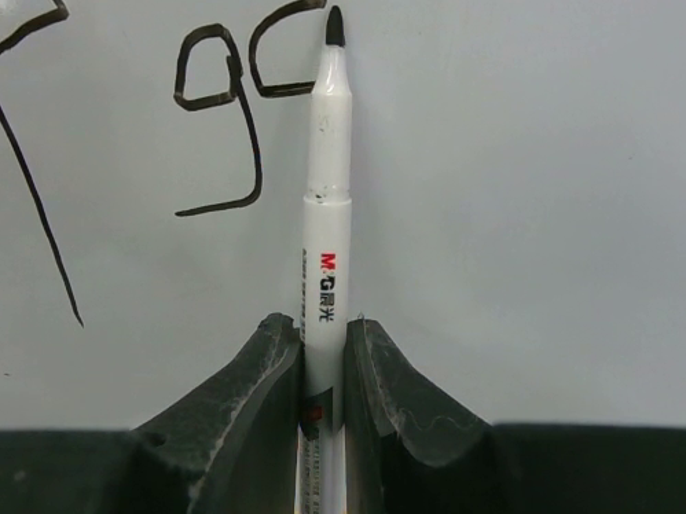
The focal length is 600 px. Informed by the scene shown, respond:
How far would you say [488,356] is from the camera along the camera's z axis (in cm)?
18.2

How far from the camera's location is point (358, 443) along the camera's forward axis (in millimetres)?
92

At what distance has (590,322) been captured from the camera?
0.171m

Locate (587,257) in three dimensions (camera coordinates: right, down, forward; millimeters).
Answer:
(63, 0, 155)

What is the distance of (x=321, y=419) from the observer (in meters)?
0.126

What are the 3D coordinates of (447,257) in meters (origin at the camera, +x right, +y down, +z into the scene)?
(0.027, 0.000, 0.156)

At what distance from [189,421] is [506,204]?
9.5cm

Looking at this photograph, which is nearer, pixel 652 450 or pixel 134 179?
pixel 652 450

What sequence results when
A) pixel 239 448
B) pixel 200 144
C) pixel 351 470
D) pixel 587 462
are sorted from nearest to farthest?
pixel 587 462 → pixel 239 448 → pixel 351 470 → pixel 200 144

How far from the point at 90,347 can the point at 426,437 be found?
0.453 feet

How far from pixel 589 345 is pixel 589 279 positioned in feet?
0.093

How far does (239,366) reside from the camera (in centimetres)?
10.3

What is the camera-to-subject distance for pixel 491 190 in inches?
5.57

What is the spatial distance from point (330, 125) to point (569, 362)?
0.379ft

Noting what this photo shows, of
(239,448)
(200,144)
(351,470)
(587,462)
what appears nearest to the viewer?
(587,462)

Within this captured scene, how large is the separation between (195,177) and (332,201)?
41mm

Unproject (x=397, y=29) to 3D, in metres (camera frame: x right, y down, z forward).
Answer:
(0.011, -0.044, 0.116)

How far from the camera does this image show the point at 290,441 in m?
0.106

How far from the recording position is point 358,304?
16.6 cm

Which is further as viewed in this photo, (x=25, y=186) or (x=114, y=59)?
(x=25, y=186)

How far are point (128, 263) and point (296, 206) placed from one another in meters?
0.049

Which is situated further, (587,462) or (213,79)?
(213,79)

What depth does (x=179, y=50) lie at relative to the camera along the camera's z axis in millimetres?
119
